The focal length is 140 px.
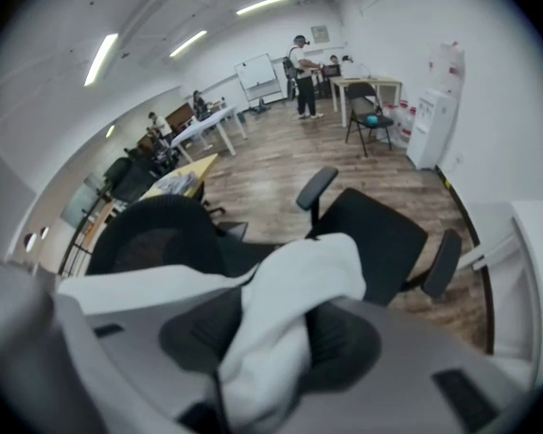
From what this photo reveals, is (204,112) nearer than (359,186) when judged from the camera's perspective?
No

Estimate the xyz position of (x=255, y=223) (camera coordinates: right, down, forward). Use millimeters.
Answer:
(-161, 68, 1460)

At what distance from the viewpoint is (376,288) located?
454 mm

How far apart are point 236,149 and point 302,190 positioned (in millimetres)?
2544

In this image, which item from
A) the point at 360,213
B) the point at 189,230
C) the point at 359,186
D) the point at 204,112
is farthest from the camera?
the point at 204,112

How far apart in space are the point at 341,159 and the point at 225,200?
1.588 meters

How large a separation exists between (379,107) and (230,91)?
5145 millimetres

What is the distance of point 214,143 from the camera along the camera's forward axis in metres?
3.453

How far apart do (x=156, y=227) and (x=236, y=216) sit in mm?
1491

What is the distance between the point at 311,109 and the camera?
94.87 inches

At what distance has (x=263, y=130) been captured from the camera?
9.440 feet

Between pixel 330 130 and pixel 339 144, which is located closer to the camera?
pixel 339 144

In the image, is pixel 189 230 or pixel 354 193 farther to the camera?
pixel 354 193

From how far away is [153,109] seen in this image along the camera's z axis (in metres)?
3.502

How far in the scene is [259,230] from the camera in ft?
4.598

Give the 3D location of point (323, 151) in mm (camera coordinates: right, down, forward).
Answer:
(711, -900, 1805)

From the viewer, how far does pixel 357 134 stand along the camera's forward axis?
183.6 centimetres

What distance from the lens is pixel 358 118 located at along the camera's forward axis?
52.89 inches

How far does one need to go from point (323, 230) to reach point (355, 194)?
0.935ft

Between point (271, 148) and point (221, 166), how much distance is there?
0.939 metres

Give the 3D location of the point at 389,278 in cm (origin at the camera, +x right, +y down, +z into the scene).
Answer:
(48.0, 24.8, 45.5)

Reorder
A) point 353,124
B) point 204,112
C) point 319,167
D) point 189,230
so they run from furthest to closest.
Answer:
point 204,112, point 353,124, point 319,167, point 189,230

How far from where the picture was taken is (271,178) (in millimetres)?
1791
